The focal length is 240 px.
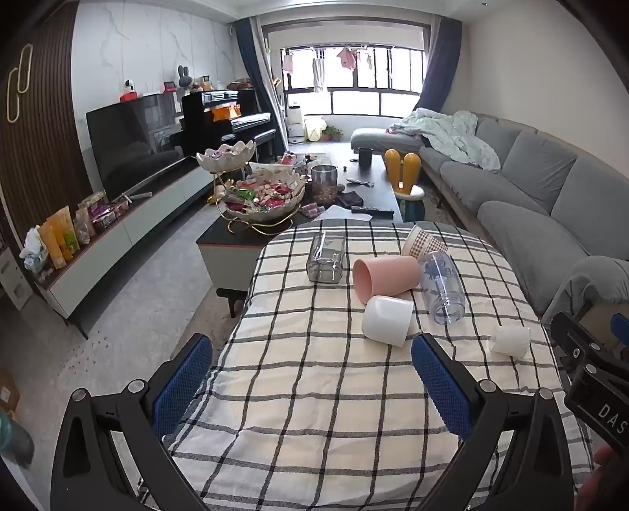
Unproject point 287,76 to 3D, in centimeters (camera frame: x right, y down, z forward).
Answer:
(-45.4, -354.4, 346.0)

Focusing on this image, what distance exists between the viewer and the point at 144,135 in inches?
55.67

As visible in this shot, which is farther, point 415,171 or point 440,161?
point 440,161

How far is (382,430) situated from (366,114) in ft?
16.11

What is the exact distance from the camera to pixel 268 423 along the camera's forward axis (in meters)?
0.25

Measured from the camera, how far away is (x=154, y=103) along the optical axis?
1385 millimetres

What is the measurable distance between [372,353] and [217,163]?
0.63 meters

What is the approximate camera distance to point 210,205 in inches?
80.60

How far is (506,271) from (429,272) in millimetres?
266

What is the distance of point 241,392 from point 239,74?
3.97 m

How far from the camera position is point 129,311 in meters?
1.05

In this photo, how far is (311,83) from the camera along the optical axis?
351.9 cm

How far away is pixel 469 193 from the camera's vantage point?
110.7cm

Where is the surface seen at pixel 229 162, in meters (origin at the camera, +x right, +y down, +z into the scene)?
(-0.241, -0.307, 0.633)

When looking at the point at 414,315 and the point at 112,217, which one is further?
the point at 112,217

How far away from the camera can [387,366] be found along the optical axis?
307mm

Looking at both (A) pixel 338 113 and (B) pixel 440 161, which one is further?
(A) pixel 338 113
